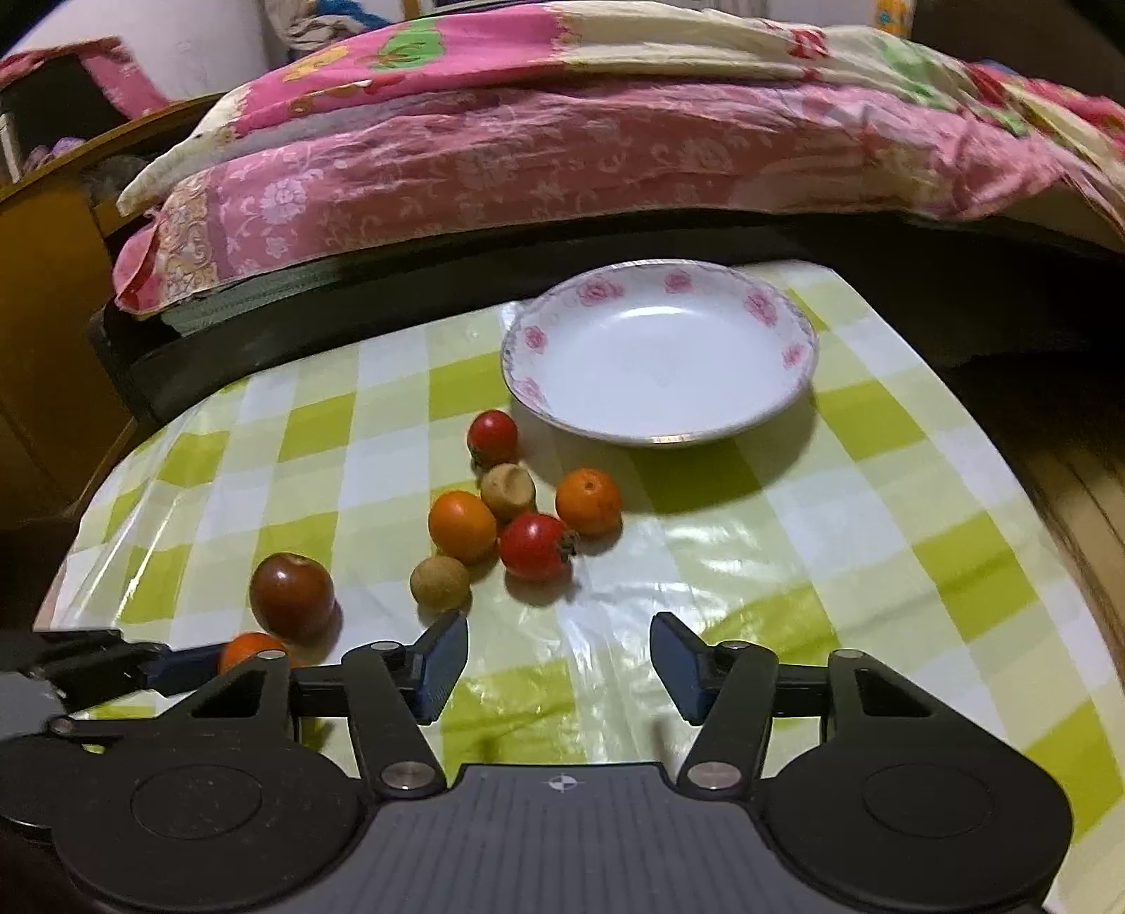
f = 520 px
In relation to the small brownish fruit at [505, 486], is the green-and-white checked plastic cloth at [869, 519] right or left in the image?
Answer: Right.
To put the white plate at [650, 353] where the green-and-white checked plastic cloth at [869, 519] is, should it go right or left in the photo?
Answer: Right.
The green-and-white checked plastic cloth at [869, 519] needs to end up where the red tomato at [536, 544] is; how far left/right, up/down and forward/back should it go by the camera's axes?
Answer: 161 millimetres left; 9 millimetres down; 1 millimetre back.
Does the red tomato at [536, 544] measure more than 80 millimetres in width? (yes/no)
Answer: No.
Given the white plate at [650, 353], is the green-and-white checked plastic cloth at [869, 519] down or up from it in the picture?
Answer: Down.
